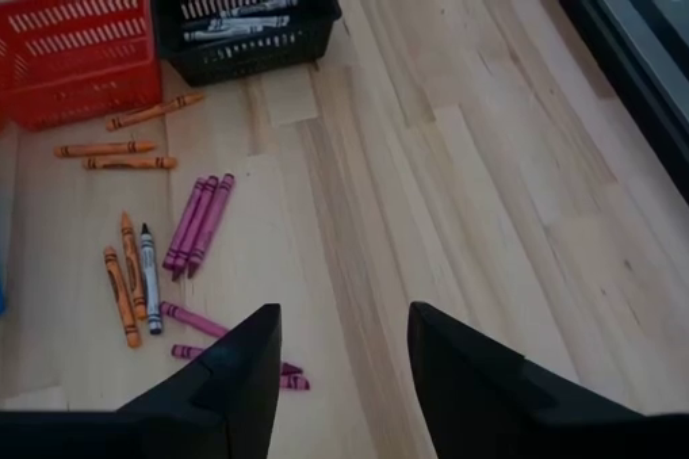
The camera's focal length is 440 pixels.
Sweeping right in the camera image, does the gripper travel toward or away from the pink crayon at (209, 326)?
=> away from
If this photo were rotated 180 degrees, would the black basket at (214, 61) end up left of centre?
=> no
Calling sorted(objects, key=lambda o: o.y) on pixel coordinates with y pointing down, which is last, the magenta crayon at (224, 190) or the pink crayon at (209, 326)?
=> the pink crayon
